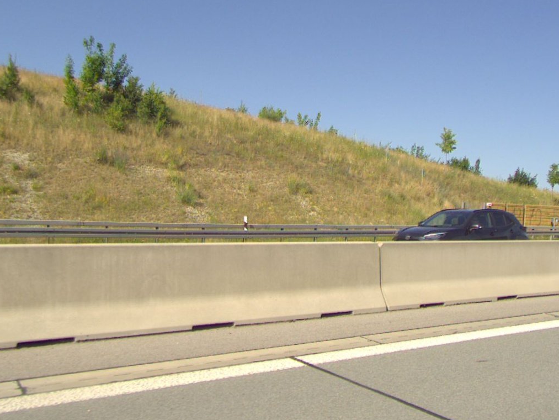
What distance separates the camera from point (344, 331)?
6.77m

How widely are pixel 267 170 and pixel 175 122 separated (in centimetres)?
715

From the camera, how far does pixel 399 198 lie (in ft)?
126

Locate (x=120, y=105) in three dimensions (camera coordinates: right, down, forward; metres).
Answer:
(-10.05, -6.36, 33.67)

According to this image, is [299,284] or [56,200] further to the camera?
[56,200]

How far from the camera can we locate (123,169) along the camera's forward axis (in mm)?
28312

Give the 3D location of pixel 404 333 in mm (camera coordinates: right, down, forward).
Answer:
(1515, 1446, 6758)

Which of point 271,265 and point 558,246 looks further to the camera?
point 558,246

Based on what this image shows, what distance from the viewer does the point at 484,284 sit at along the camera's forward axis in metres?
9.93

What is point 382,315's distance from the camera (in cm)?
767

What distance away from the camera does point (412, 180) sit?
41.3 m

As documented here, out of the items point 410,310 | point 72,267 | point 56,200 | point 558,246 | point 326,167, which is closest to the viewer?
point 72,267

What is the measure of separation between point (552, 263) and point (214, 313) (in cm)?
780

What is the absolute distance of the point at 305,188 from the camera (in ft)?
113

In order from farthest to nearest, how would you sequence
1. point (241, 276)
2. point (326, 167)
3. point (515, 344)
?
point (326, 167)
point (241, 276)
point (515, 344)

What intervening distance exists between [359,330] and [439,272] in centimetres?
311

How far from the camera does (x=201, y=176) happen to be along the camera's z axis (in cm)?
3089

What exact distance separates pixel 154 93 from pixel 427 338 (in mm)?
31486

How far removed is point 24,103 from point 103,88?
5.47 m

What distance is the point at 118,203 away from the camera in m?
25.4

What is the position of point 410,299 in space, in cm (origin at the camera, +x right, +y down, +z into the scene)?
(205, 136, 878)

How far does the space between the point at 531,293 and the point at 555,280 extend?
1151 mm
